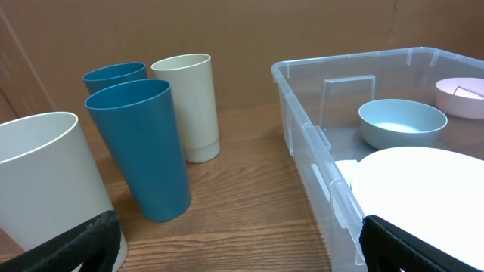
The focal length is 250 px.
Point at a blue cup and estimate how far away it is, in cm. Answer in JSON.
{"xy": [130, 108], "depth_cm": 23.1}
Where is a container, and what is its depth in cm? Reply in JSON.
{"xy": [328, 84], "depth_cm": 43.6}
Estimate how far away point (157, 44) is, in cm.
53.8
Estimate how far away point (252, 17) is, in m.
0.522
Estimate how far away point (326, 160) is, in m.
0.180
